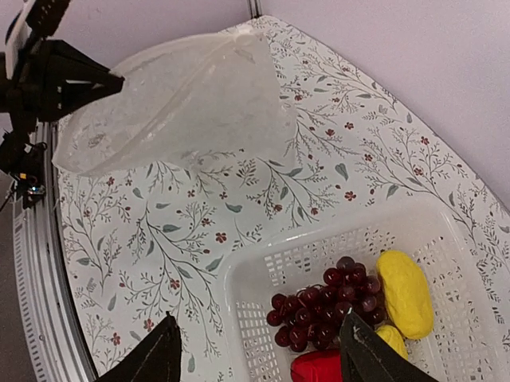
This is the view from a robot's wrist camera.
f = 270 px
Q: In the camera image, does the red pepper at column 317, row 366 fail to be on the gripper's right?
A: No.
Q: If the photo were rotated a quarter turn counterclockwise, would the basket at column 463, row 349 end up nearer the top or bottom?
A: Top.
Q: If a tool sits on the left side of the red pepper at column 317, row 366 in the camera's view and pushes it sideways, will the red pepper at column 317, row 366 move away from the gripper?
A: Yes.
